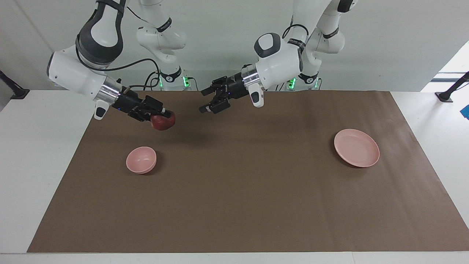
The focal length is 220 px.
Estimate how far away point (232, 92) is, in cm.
69.2
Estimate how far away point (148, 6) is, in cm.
96.2
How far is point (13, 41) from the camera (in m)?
1.693
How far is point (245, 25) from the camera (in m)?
1.602
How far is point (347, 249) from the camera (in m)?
0.785
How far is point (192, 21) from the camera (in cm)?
156.2
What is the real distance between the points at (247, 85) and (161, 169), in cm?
54.6
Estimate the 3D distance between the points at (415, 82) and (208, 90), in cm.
217.2
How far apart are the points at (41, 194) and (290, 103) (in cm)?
117.4
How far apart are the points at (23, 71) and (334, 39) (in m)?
2.345
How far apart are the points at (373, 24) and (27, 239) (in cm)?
222.8
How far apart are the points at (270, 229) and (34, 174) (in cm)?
98.7
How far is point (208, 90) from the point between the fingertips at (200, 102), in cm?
5.2
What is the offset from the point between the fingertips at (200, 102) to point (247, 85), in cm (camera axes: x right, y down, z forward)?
15.4, -3.7, -8.5
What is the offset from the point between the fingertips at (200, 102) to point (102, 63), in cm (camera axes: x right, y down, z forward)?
-25.4, -9.0, -12.9
